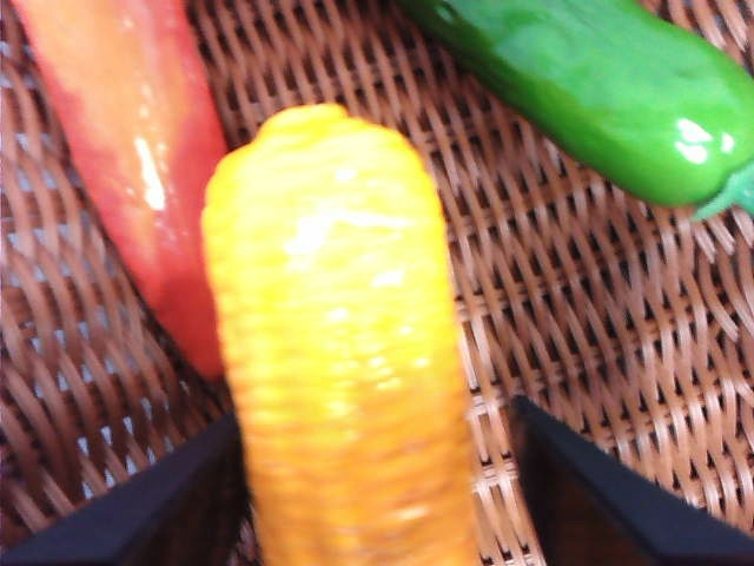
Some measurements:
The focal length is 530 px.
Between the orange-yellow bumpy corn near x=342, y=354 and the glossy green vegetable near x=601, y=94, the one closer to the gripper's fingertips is the orange-yellow bumpy corn.
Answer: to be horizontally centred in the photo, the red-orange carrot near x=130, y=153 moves right.
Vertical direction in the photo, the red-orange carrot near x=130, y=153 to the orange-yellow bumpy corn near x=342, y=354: down.
